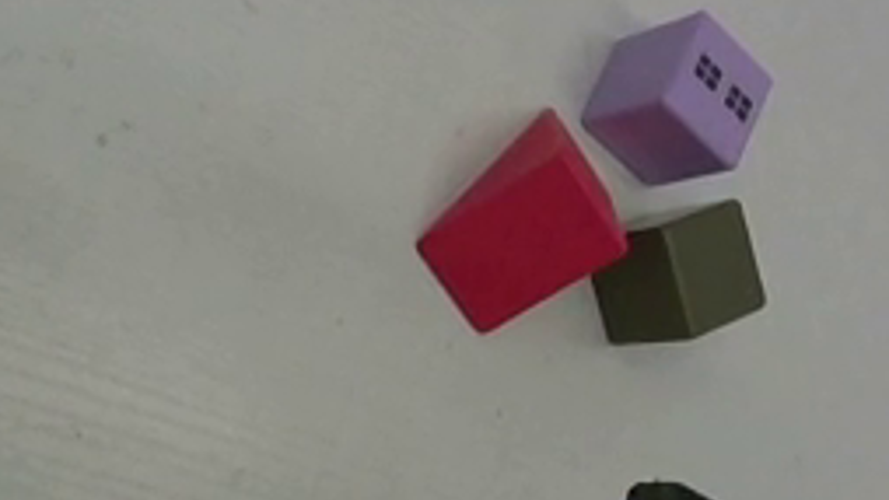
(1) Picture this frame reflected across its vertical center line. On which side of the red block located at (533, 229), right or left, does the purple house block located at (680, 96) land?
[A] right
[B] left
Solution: B
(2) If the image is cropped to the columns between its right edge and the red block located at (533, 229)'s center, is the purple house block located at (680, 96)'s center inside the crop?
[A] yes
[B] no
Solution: A
